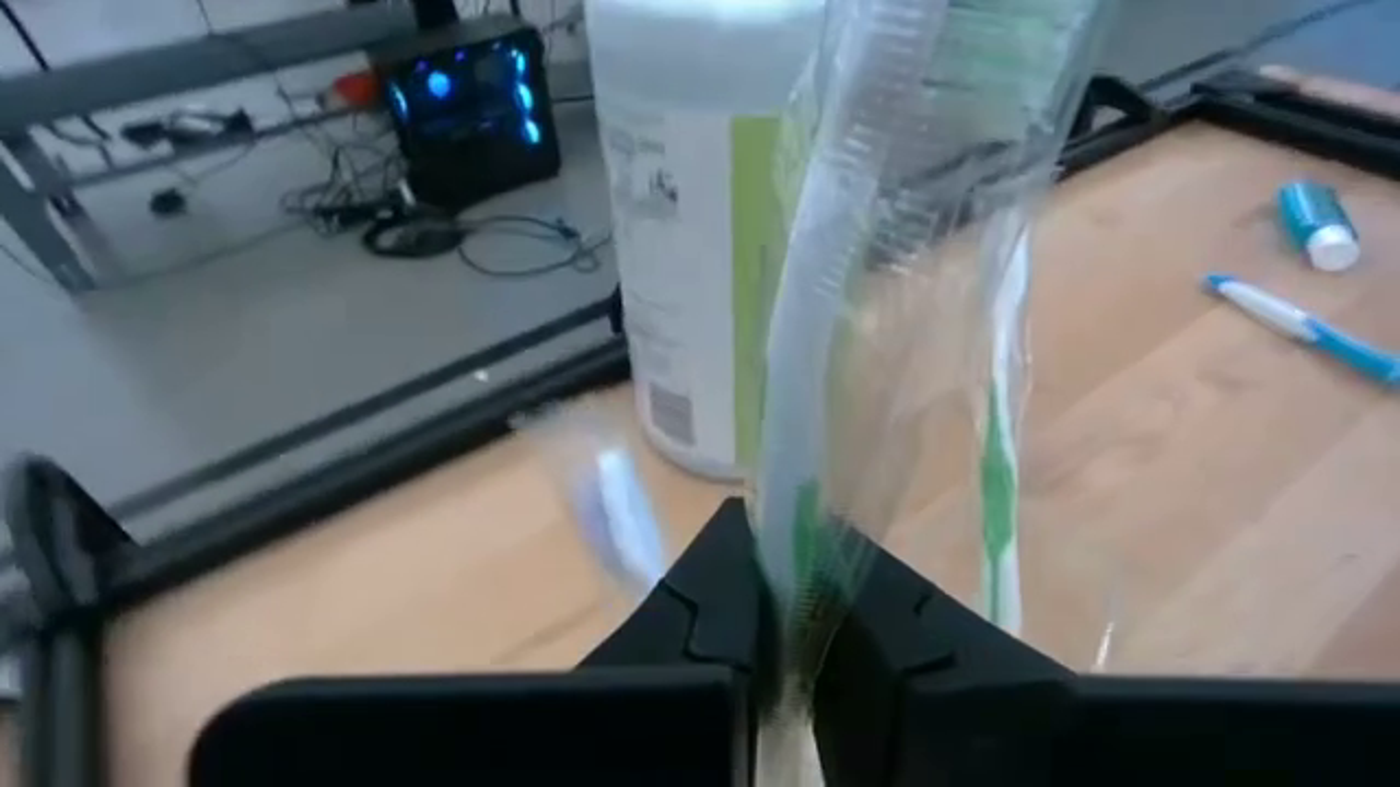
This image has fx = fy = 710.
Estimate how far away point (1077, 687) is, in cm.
3.6
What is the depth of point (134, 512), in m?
1.468
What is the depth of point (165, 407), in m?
1.712
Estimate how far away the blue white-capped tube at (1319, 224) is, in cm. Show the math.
Actual size ≈ 3.5 cm
Edges: (1293, 239), (1343, 212)
Apparent size = √((1343 - 1293)² + (239 - 212)²) = 57 px
Distance from the camera = focal length × actual size / apparent size = 710 × 3.5 / 57 = 43.6 cm
